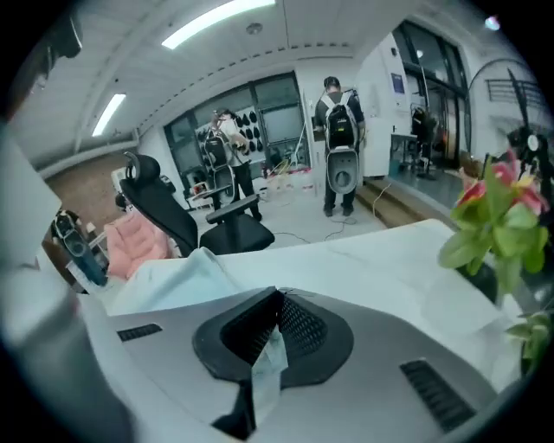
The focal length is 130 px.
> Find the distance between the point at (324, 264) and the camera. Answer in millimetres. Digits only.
172
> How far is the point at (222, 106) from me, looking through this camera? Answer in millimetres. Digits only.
2224
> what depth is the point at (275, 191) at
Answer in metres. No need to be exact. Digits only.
2.60
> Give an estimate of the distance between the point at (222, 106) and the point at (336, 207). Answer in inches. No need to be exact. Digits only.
126
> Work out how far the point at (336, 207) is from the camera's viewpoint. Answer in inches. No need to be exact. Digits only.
72
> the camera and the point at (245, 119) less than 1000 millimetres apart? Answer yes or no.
no
